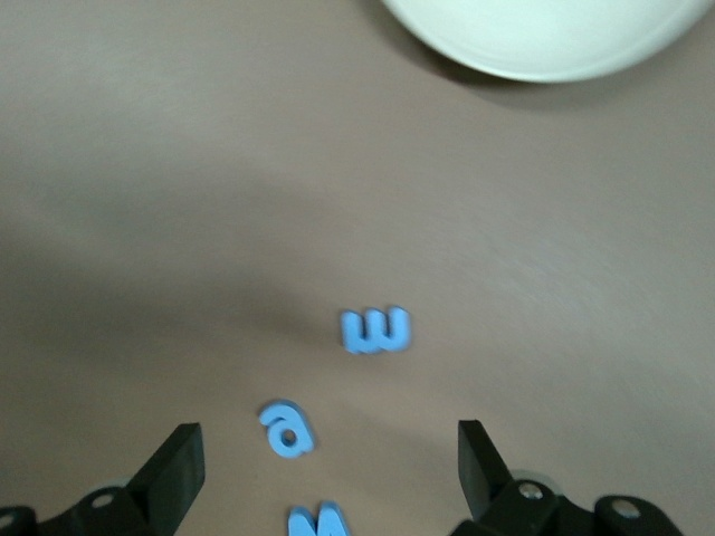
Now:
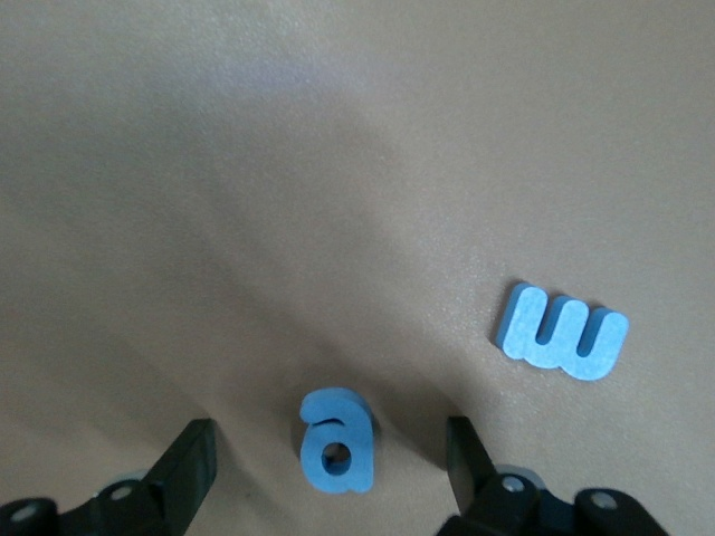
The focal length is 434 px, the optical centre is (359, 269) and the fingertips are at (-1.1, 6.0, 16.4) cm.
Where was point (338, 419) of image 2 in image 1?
[281, 417]
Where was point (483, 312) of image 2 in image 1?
[333, 333]
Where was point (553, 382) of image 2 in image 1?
[382, 358]
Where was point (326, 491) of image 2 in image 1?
[293, 458]
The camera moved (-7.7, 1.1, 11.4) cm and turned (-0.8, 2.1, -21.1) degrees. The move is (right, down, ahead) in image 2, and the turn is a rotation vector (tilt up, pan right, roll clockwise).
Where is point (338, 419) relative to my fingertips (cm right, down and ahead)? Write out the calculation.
Same point in image 1: (281, 417)
Lens distortion: small
Without the rotation = (281, 417) rotated by (0.8, -2.1, 21.1) degrees = (218, 371)
Parallax in x = 218 − 338 = -120 px
Pixels from centre = 218 − 359 = -141 px
Depth = (focal length × move right − pixels from centre × move ahead) / parallax = (434 × (-7.7) − (-141) × 11.4) / (-120) = (-3341.8 − (-1607.4)) / (-120) = -1734.4 / (-120) = 14.5 cm
Right of the camera = (x − centre x) × depth / focal length = (338 − 359) × 14.5 / 434 = -0.7 cm
Down from the camera = (y − centre y) × depth / focal length = (419 − 269) × 14.5 / 434 = 5.0 cm
Offset = (right, down, depth) − fingertips = (-0.7, 5.0, 14.5) − (-1.1, 6.0, 16.4) = (0.4, -1.0, -1.9) cm
Is that point where the fingertips would close? maybe
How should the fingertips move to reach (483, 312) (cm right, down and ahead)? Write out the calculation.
Same point in image 1: (333, 333)
Lens distortion: small
Without the rotation = (333, 333) rotated by (0.8, -2.1, 21.1) degrees = (297, 311)
Parallax in x = 297 − 483 = -186 px
Pixels from centre = 297 − 359 = -62 px
Depth = (focal length × move right − pixels from centre × move ahead) / parallax = (434 × (-7.7) − (-62) × 11.4) / (-186) = (-3341.8 − (-706.8)) / (-186) = -2635 / (-186) = 14.2 cm
Right of the camera = (x − centre x) × depth / focal length = (483 − 359) × 14.2 / 434 = 4.1 cm
Down from the camera = (y − centre y) × depth / focal length = (312 − 269) × 14.2 / 434 = 1.4 cm
Offset = (right, down, depth) − fingertips = (4.1, 1.4, 14.2) − (-1.1, 6.0, 16.4) = (5.2, -4.6, -2.2) cm
Is that point where the fingertips would close? no
